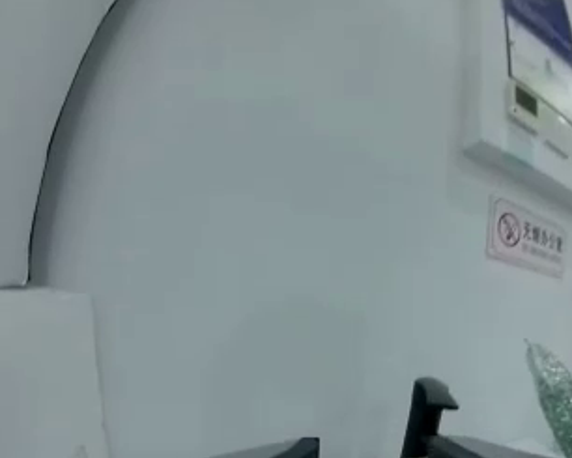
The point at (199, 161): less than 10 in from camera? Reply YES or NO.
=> NO
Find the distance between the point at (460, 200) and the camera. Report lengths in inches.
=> 16.5
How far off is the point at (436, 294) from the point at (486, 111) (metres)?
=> 0.333
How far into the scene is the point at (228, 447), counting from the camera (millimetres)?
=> 309
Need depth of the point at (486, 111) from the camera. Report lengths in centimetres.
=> 40.6
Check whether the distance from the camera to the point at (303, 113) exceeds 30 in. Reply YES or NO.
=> NO
